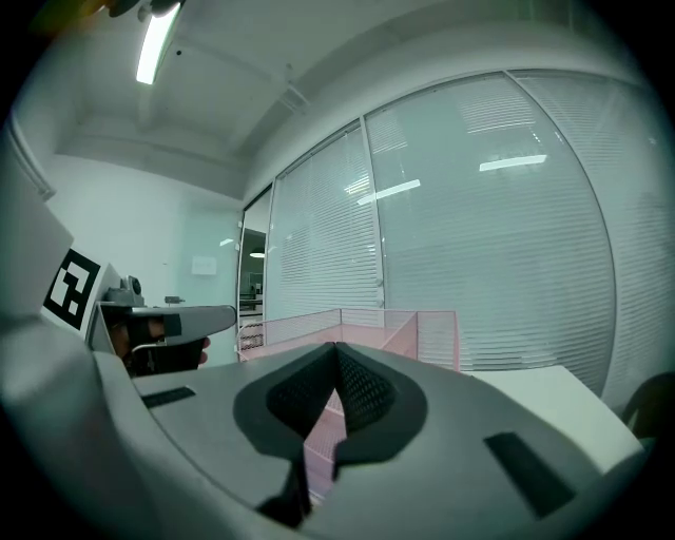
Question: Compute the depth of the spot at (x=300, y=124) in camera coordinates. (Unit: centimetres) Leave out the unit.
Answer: 140.8

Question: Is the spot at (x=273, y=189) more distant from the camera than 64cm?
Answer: yes

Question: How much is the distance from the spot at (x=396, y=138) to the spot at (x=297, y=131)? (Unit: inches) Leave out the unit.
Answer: 50.1

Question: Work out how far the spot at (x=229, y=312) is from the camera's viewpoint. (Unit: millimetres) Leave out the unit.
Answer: 142

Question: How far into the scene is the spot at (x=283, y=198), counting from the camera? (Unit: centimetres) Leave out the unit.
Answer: 139.1

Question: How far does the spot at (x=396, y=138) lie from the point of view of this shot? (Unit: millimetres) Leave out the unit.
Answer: 735

